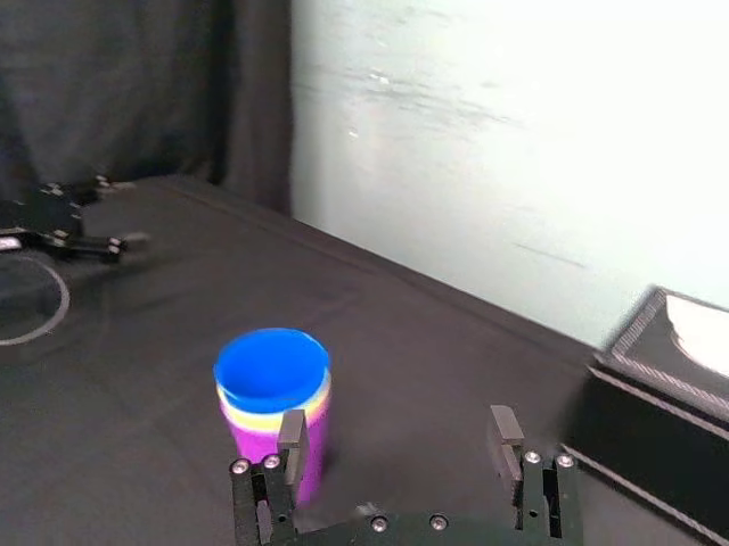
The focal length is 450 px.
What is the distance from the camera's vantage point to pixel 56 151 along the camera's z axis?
0.753m

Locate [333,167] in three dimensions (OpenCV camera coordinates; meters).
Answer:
(-0.080, -0.252, 1.003)

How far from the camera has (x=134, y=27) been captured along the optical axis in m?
0.725

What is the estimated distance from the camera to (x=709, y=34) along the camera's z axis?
0.490 m

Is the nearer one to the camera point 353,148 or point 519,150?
point 519,150

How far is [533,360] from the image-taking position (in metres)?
0.422

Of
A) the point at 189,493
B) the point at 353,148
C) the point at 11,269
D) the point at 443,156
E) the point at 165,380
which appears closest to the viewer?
the point at 189,493

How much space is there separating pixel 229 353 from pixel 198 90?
72.9 centimetres

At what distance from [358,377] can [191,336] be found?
0.176 meters

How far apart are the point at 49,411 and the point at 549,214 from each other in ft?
2.167

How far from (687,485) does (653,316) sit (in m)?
0.111

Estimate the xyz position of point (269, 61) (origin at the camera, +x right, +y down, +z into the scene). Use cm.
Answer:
(-18.5, -40.5, 82.6)

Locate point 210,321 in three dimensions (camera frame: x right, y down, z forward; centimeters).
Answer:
(-16.6, 4.3, 46.8)

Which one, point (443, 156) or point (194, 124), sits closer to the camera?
point (443, 156)

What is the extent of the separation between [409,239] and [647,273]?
0.431 meters

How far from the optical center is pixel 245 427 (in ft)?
0.795

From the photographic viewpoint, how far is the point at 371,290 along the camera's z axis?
0.526 m

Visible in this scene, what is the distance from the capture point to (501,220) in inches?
29.48

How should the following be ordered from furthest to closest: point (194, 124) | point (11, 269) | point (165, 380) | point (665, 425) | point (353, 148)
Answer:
point (353, 148) → point (194, 124) → point (11, 269) → point (165, 380) → point (665, 425)

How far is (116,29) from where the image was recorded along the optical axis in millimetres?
714

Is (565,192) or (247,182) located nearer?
(565,192)

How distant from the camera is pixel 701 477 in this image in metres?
0.260

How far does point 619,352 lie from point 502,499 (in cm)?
12.4
